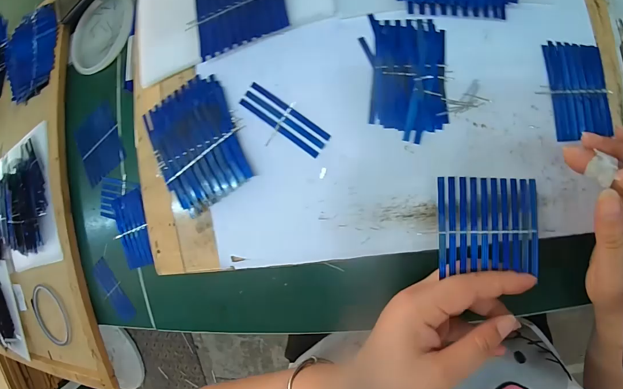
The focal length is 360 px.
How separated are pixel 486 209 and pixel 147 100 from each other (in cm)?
26.8

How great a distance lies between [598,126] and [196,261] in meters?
0.313

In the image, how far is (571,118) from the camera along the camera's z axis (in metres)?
0.187

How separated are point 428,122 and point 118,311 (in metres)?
0.348

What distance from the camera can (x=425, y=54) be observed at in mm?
209

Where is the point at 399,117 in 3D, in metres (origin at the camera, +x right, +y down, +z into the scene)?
(0.054, -0.049, 0.216)

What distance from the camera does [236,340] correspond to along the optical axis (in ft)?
3.770

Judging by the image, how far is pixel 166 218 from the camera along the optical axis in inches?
10.58

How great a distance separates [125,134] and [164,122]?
0.080 m

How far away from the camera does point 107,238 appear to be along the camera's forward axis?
31.8 centimetres

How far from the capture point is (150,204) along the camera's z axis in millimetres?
272

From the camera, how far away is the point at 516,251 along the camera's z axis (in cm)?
19.4

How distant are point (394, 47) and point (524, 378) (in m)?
0.271

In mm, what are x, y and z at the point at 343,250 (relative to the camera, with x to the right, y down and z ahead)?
(21, 37, 234)

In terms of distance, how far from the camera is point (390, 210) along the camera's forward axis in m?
0.224

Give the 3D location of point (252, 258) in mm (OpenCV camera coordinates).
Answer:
(-43, 46, 251)

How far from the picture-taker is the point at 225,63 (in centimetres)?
24.4
